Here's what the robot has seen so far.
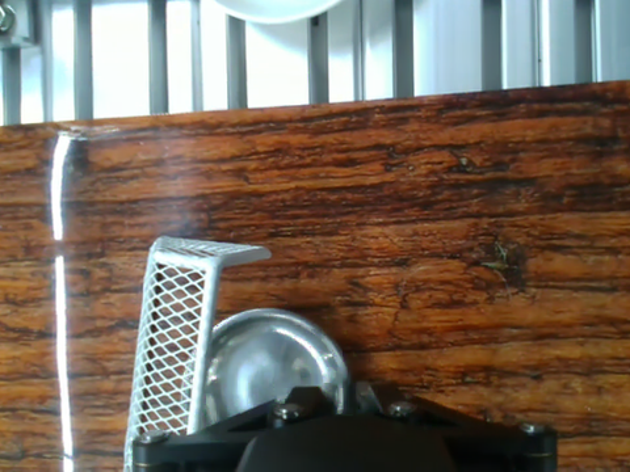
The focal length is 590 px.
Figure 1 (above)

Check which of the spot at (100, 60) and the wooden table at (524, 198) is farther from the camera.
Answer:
That's the spot at (100, 60).
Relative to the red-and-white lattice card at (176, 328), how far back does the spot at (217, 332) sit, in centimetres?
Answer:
About 3.7 centimeters further away.
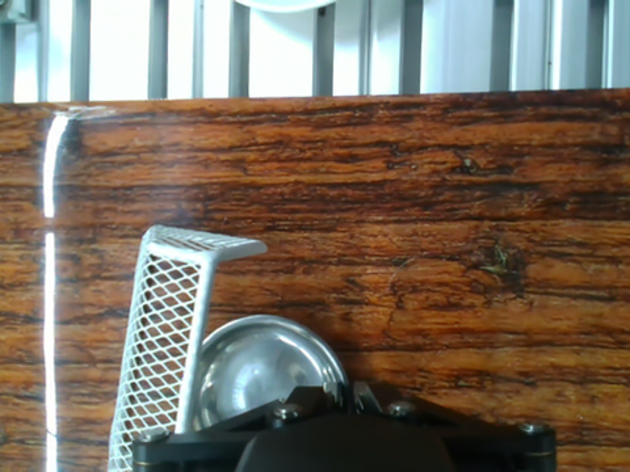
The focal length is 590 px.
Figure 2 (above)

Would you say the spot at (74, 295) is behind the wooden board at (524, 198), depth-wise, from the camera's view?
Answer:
Yes.
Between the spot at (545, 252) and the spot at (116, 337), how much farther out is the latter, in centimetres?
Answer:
The spot at (116, 337) sits 4.3 centimeters further back.
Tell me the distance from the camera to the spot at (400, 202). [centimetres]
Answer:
The camera is 26.7 centimeters from the spot at (400, 202).
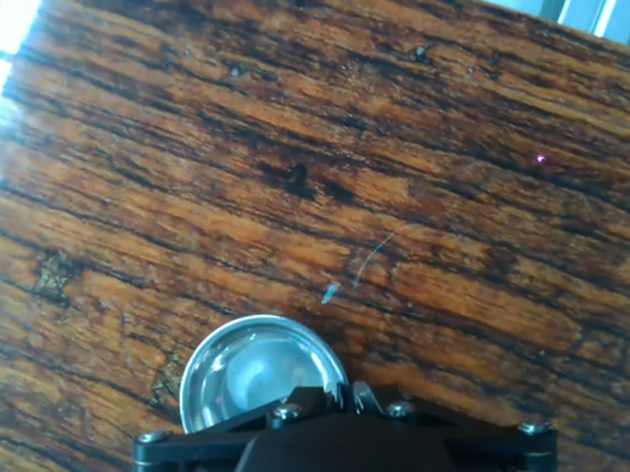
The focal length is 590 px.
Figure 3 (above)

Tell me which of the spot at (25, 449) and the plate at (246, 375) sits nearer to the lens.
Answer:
Closer: the plate at (246, 375)
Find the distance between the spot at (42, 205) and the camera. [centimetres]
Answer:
Maybe 29.4 centimeters.
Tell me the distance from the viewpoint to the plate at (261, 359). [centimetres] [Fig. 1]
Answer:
Around 26.4 centimeters.
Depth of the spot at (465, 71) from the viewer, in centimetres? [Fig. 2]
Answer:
26.1 centimeters from the camera.
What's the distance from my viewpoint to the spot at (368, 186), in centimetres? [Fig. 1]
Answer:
27.4 centimeters, roughly.
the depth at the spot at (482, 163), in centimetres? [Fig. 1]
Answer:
About 26.3 centimeters.
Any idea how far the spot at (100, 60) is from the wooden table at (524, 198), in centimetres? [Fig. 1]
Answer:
It's about 21.7 centimeters.
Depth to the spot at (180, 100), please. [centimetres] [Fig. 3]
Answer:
28.1 centimeters or so.
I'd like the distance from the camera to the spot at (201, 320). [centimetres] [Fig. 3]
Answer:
Close to 28.4 centimeters.
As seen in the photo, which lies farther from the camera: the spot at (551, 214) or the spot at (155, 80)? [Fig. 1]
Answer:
That would be the spot at (155, 80).
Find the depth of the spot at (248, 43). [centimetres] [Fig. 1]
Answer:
The depth is 28.8 centimeters.
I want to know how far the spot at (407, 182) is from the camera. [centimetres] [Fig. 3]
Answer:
26.6 centimeters, roughly.
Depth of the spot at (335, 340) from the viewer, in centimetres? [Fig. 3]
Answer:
Depth: 27.4 centimeters.
